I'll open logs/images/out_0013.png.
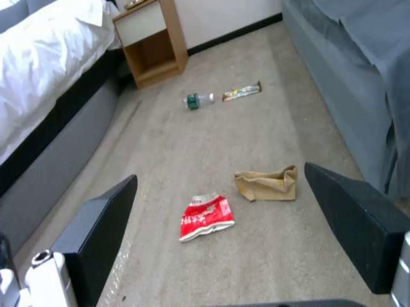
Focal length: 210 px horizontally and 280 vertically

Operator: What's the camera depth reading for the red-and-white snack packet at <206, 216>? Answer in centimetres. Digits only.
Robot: 63.4
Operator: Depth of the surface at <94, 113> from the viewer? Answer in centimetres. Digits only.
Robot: 129.7
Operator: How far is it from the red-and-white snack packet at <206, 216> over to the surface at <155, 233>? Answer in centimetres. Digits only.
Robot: 18.2
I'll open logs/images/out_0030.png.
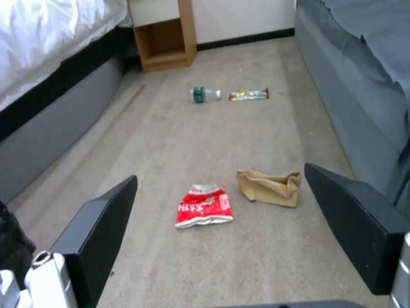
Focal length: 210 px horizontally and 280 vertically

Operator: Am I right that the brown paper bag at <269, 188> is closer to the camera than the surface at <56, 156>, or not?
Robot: Yes.
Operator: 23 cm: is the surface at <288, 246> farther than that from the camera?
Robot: Yes.
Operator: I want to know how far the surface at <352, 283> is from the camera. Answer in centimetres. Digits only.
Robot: 43.7
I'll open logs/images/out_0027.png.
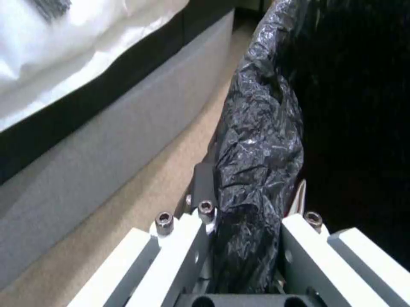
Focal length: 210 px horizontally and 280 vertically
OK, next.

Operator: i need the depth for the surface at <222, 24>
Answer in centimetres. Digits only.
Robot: 75.0
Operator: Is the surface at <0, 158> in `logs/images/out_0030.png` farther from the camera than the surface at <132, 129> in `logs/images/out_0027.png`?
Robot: Yes.
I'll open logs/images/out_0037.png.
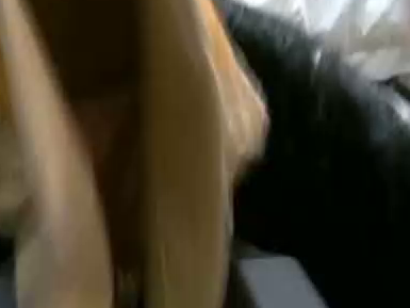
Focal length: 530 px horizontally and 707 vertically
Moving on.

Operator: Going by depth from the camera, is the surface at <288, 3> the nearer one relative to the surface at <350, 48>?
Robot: Yes.
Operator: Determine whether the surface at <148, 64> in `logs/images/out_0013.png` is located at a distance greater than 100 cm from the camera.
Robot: Yes.
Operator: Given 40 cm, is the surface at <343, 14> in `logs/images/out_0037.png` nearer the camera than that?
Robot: No.
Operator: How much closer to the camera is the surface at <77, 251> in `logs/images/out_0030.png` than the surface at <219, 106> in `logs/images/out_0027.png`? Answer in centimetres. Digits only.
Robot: 68.9
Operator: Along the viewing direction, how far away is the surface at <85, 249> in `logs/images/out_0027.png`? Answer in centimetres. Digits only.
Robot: 43.5
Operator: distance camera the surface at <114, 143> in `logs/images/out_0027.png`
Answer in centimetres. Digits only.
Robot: 45.5
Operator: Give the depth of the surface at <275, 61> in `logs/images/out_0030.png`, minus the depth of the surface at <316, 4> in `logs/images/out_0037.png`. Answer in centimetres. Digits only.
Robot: 58.8
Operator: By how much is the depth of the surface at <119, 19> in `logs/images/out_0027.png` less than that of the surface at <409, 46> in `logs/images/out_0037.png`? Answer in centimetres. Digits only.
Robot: 63.6
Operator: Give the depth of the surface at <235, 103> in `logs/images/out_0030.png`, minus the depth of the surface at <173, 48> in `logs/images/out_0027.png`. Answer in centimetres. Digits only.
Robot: 54.3
